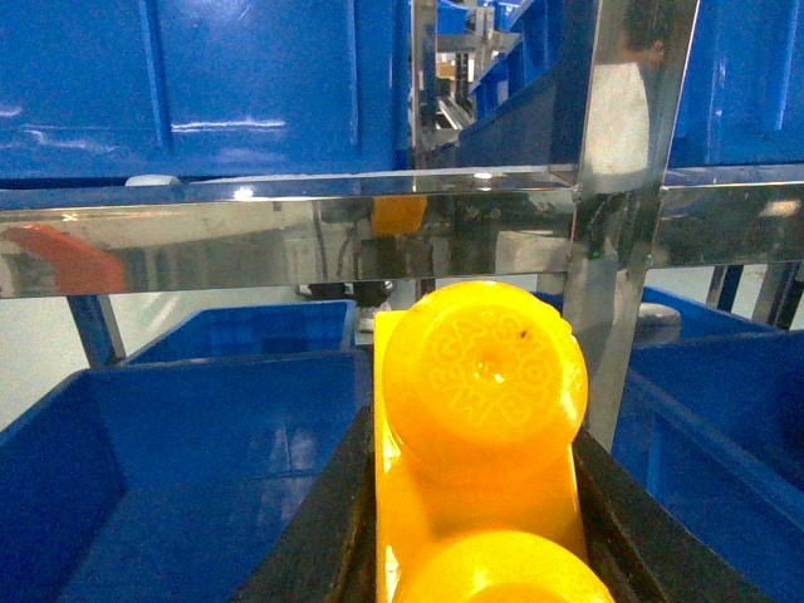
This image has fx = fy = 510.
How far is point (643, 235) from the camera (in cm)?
23.4
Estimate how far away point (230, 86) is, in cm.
27.6
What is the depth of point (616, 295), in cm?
24.6
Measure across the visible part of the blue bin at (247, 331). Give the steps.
True size: about 35.4 cm
Opposite edges: (158, 338), (354, 324)
Size in the image = sqrt((354 - 158)^2 + (338 - 324)^2) = 196 px
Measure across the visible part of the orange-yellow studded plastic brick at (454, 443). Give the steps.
True size: about 2.8 cm
Opposite edges: (376, 445), (571, 442)
Size in the image = sqrt((571 - 376)^2 + (445 - 442)^2) = 195 px
